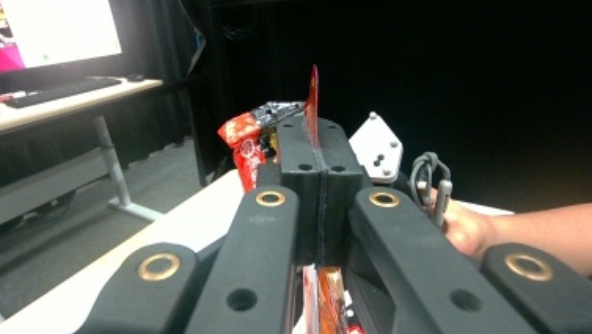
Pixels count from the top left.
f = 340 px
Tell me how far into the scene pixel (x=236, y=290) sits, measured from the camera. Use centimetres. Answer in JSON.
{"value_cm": 5.2}
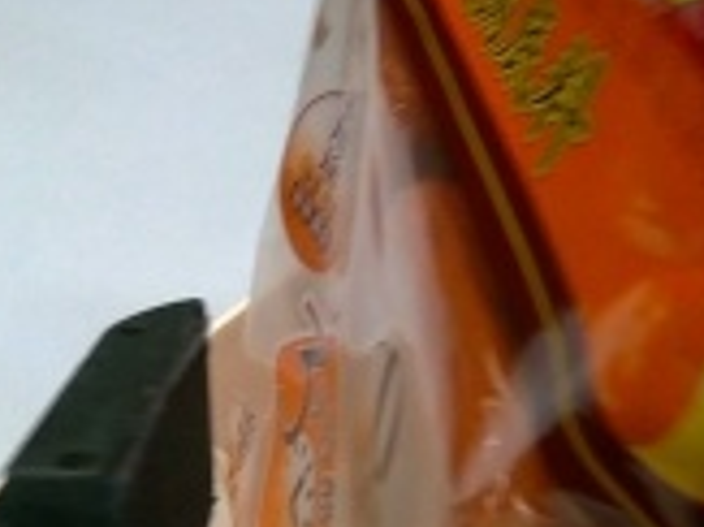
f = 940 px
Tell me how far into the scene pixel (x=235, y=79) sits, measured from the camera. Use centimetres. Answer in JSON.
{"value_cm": 41.4}
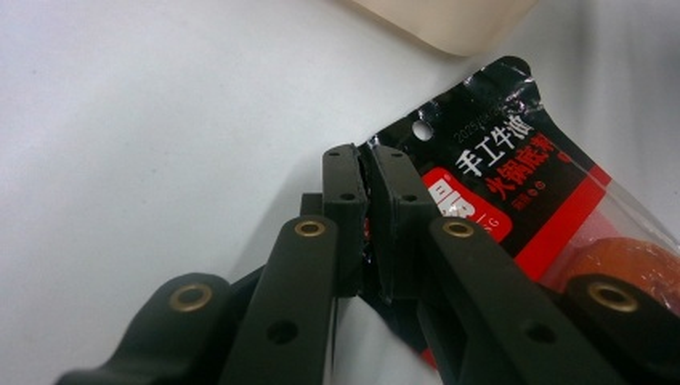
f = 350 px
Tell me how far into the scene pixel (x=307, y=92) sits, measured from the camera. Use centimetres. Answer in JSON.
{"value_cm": 12.8}
